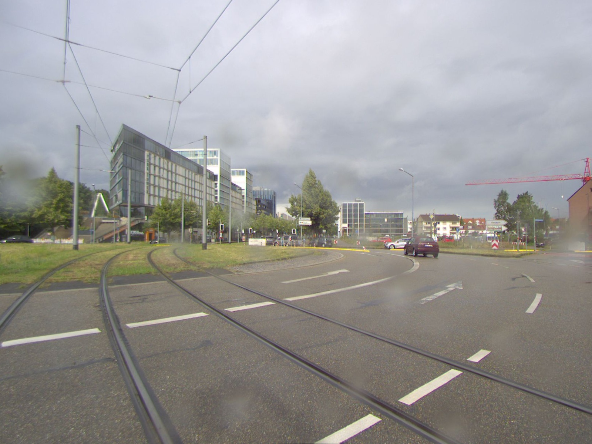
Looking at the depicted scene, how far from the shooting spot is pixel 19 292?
27.5 ft

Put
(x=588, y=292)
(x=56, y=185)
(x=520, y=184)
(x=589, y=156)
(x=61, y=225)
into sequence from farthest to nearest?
1. (x=61, y=225)
2. (x=56, y=185)
3. (x=520, y=184)
4. (x=589, y=156)
5. (x=588, y=292)

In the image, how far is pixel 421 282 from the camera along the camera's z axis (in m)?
10.8

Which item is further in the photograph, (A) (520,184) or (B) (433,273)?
(A) (520,184)

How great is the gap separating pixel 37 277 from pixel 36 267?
305 centimetres

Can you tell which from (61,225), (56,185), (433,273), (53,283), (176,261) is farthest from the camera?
(61,225)

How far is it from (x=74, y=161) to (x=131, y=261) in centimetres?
1476

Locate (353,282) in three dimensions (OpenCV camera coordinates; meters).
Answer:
(1.71, 1.70, 10.64)

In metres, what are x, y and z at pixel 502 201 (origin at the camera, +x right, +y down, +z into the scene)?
(18.48, -1.77, 31.92)

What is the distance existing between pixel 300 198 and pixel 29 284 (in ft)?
209

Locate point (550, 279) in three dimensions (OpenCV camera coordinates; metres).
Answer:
(8.30, 1.80, 11.55)

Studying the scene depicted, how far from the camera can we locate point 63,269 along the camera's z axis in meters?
13.3

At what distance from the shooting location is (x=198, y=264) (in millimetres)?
14838

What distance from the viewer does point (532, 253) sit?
30636 millimetres

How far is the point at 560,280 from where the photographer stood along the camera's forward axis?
37.0 feet

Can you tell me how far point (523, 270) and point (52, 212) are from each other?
218 ft

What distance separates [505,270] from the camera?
31.6 meters

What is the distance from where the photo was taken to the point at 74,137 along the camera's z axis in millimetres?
26636

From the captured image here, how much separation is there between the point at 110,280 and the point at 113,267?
378 cm

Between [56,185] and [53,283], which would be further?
[56,185]

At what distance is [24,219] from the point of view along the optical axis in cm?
5957

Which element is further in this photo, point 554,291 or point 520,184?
point 520,184

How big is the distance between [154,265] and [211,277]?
4333mm
